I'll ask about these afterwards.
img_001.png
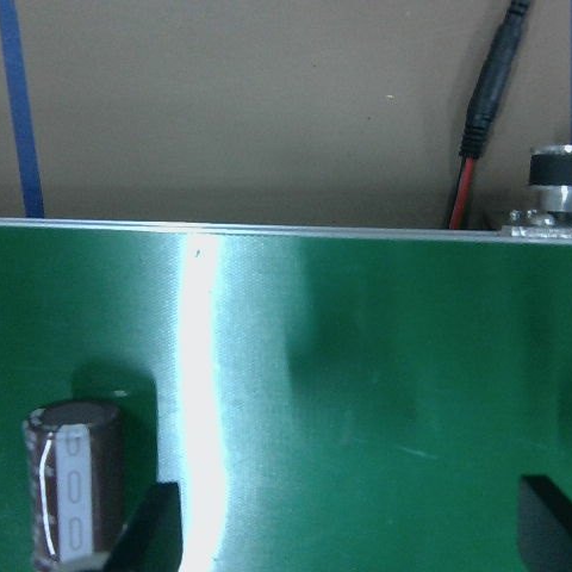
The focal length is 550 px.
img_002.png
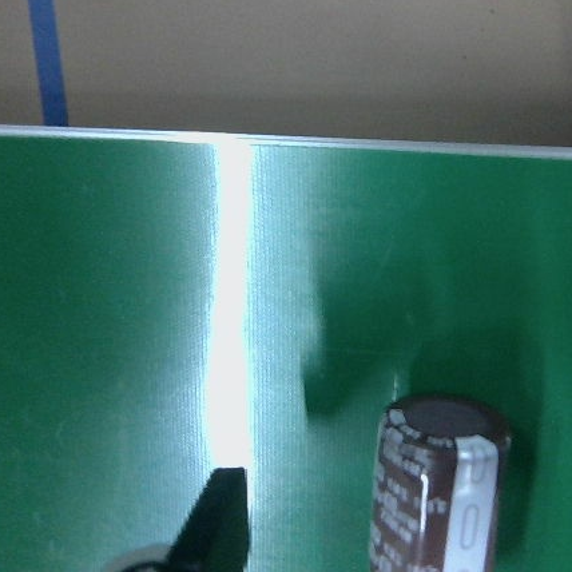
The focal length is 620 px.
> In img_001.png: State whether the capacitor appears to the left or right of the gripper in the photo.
left
